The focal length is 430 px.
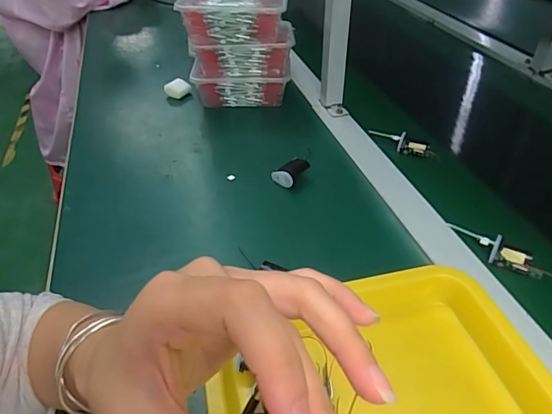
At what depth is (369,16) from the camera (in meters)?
1.314

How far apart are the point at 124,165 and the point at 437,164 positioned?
44.9cm

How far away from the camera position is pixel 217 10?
0.621 metres

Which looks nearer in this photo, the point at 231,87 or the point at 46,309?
the point at 46,309

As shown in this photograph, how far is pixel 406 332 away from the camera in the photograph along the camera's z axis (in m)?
0.393

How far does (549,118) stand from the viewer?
2.600ft

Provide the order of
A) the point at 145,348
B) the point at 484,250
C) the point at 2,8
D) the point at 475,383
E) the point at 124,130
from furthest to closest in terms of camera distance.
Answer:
the point at 2,8 → the point at 124,130 → the point at 484,250 → the point at 475,383 → the point at 145,348

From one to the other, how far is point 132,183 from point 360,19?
1.052m

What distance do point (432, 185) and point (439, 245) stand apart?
163mm

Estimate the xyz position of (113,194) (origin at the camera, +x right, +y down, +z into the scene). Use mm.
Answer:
(-216, -16, 575)

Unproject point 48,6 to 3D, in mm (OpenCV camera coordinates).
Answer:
(-572, -504, 1086)

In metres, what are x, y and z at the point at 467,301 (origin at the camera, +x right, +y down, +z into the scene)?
(0.176, 0.087, 0.399)

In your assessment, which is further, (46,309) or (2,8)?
(2,8)

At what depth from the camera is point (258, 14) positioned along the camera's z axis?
62.0 centimetres

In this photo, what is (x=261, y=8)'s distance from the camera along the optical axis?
62.3 centimetres

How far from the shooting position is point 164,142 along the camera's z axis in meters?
0.664

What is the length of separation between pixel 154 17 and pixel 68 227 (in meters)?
0.794

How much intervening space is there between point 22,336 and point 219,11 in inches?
20.03

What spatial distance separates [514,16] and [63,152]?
1.456 metres

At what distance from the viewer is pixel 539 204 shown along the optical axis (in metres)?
0.804

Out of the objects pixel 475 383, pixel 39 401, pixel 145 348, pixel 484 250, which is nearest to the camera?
pixel 145 348

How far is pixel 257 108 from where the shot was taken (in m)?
0.739
